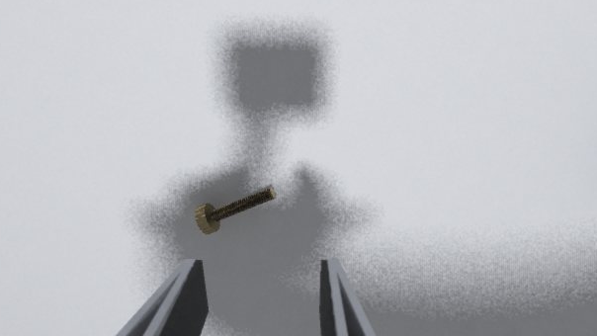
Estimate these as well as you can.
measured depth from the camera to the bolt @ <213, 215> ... 20.1 cm
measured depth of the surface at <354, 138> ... 19.7 cm
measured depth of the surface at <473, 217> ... 21.7 cm
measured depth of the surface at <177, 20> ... 17.4 cm
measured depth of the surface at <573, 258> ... 22.9 cm
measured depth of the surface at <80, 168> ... 20.4 cm
